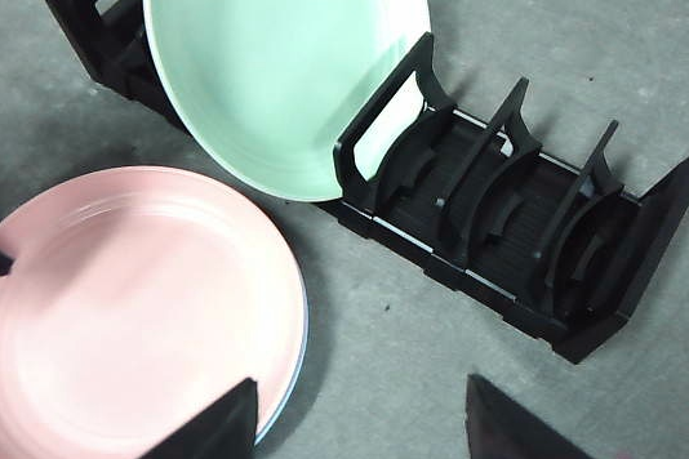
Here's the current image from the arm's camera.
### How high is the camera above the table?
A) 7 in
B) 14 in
B)

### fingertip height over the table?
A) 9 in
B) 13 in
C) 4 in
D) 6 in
A)

